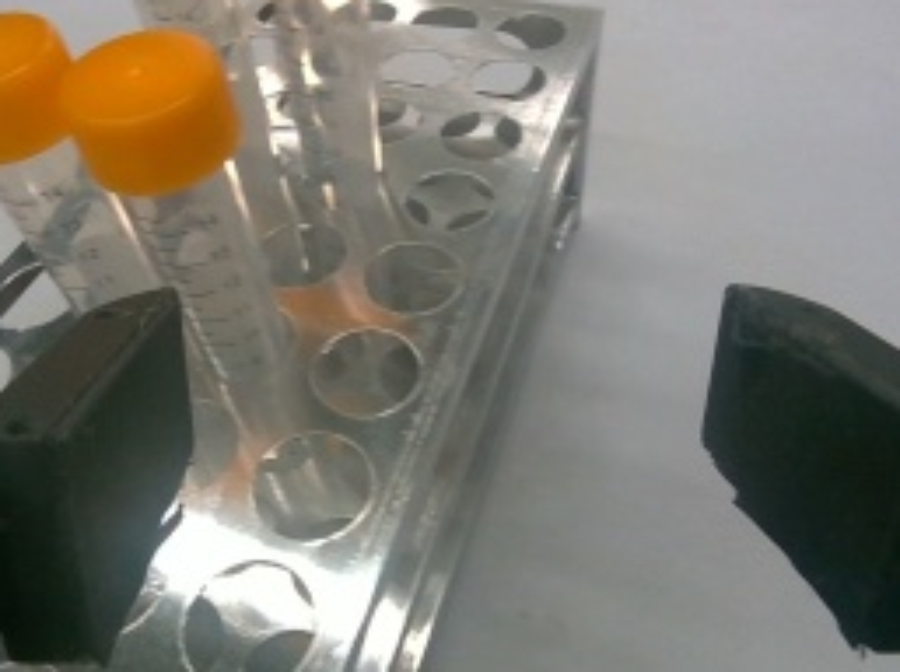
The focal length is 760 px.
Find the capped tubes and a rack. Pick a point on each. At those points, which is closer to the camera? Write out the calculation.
Capped tubes: at (152, 169), depth ≈ 10.0 cm
Rack: at (390, 397), depth ≈ 12.9 cm
Compare the depths: 10.0 < 12.9
Closer to the camera: capped tubes
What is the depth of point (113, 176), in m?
0.10
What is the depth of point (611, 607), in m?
0.18
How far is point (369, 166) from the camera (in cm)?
15.8
